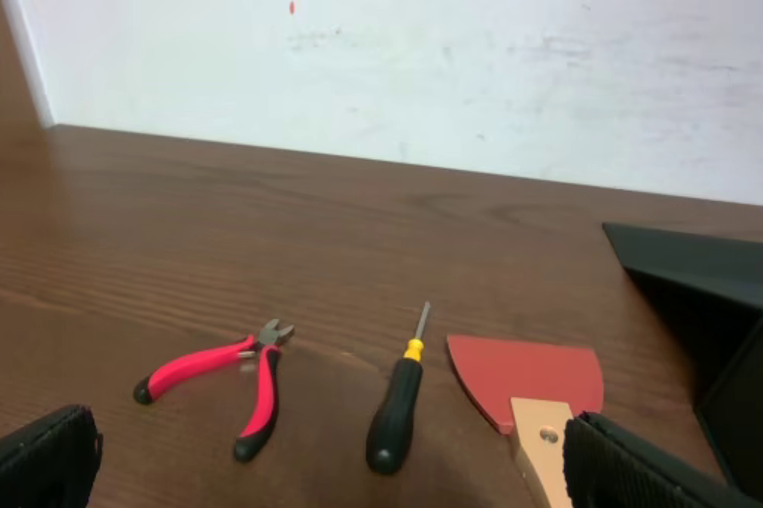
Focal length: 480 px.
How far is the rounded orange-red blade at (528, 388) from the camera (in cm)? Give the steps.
Real span ≈ 8.3 cm
Opposite edges: (462, 382), (602, 396)
Span in the image = √((602 − 462)² + (396 − 382)²) = 141 px
Depth = focal length × real span ÷ span in the image = 480 × 8.3 ÷ 141 = 28.3 cm
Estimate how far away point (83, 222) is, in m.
0.467
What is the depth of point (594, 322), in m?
0.364
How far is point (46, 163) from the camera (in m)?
0.580
